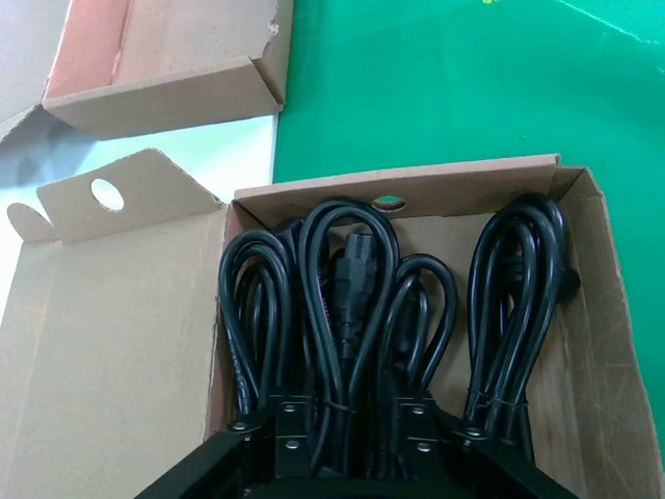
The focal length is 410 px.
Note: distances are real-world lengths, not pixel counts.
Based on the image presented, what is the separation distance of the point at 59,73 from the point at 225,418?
27.5 centimetres

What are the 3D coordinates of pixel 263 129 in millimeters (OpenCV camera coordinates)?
(-48, -85, 295)

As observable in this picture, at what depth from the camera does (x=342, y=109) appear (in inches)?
11.27

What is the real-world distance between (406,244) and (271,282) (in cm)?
8.3

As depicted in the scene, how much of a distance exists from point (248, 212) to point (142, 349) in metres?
0.103

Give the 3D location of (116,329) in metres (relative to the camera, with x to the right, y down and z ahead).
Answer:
(-0.133, 0.051, 0.252)

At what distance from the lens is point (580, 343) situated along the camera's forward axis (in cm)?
19.4

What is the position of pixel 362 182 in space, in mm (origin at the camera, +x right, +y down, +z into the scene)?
(17, -34, 215)

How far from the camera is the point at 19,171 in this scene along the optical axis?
0.343m

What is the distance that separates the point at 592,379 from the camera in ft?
0.608

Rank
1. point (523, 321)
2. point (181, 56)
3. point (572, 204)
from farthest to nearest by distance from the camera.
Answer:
point (181, 56), point (572, 204), point (523, 321)

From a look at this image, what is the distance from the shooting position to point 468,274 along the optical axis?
0.226 m

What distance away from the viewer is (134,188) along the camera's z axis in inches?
9.73

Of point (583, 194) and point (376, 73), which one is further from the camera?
point (376, 73)

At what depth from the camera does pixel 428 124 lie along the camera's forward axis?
10.36 inches

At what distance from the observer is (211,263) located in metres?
0.236

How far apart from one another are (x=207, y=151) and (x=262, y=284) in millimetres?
134

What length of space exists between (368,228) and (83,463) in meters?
0.214

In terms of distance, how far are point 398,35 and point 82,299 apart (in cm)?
28.5

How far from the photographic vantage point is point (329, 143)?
0.925ft

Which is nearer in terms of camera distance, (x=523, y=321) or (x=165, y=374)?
(x=523, y=321)

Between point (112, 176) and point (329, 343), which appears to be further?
point (112, 176)

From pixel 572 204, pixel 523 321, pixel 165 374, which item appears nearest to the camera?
pixel 523 321
